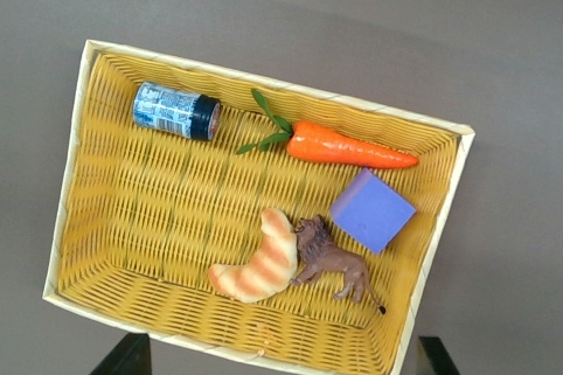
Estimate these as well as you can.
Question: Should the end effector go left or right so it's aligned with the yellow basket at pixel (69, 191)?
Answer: Left, that's it.

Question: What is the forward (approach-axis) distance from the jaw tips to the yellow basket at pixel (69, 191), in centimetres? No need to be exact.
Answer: Looks like 30 centimetres.

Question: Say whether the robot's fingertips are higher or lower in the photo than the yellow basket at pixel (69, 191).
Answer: The robot's fingertips are lower in the photo.

